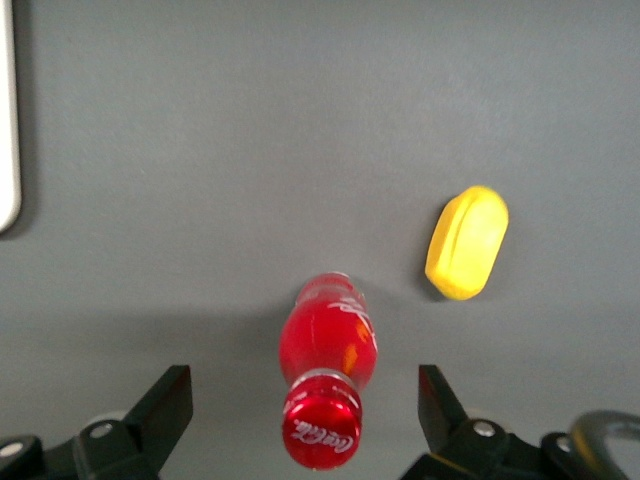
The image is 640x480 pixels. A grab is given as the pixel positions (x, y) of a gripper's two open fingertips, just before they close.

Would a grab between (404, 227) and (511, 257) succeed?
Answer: Yes

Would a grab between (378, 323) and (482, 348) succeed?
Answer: No

